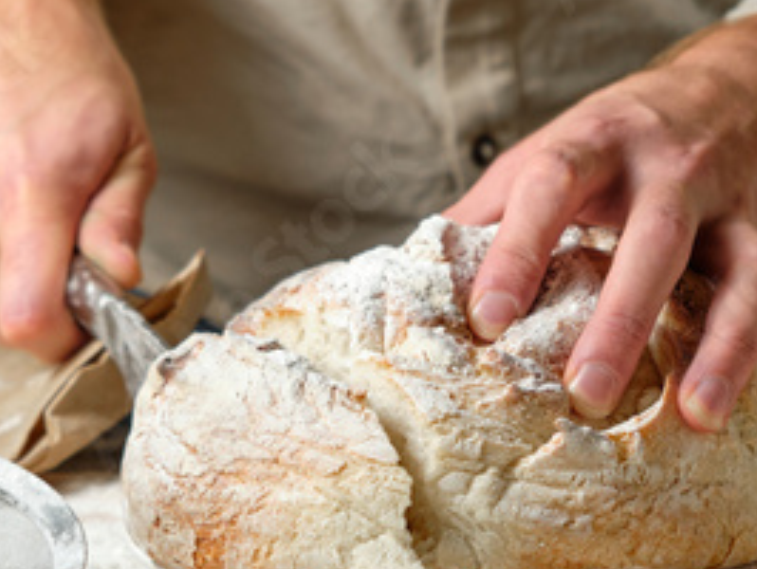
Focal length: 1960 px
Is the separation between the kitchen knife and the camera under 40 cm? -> no
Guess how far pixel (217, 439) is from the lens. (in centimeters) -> 69.6
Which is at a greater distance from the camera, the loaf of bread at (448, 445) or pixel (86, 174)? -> pixel (86, 174)
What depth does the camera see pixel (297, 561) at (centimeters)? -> 68.5
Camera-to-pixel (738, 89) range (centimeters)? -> 79.4
